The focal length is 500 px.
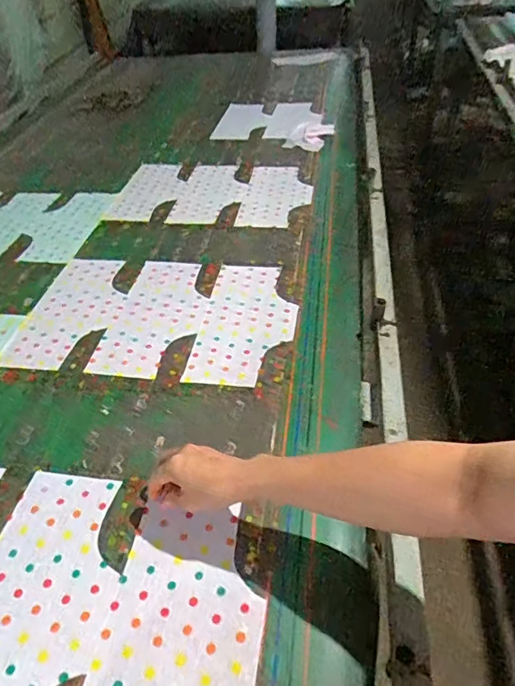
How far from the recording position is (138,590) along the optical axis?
0.555 m

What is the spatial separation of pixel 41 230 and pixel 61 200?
135mm

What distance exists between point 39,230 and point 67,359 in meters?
0.484

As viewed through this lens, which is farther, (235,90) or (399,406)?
(235,90)

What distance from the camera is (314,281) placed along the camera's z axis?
3.142ft

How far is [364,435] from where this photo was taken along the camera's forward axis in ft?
2.363

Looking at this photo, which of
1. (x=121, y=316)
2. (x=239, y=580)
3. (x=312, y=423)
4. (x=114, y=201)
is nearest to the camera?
(x=239, y=580)

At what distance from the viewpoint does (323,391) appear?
76.6cm

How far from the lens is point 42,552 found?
0.592m

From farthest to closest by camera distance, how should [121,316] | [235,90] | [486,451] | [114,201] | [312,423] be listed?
[235,90], [114,201], [121,316], [312,423], [486,451]

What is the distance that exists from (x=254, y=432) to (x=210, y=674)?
0.300m

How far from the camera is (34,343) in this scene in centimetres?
87.2

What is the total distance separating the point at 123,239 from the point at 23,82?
1.565 metres

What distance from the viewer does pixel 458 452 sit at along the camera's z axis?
0.440 m

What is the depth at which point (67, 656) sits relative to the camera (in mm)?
510

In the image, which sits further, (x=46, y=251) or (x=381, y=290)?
(x=46, y=251)

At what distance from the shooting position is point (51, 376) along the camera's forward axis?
2.658 ft

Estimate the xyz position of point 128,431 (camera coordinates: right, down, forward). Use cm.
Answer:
(-18.9, 13.0, 72.7)

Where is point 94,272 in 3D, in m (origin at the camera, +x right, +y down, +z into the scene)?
(-0.335, -0.144, 1.020)

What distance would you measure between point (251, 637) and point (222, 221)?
86.7 cm

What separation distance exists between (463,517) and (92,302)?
752mm

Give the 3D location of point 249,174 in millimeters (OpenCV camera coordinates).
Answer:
(-21, -446, 1318)

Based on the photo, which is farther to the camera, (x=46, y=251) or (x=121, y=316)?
(x=46, y=251)
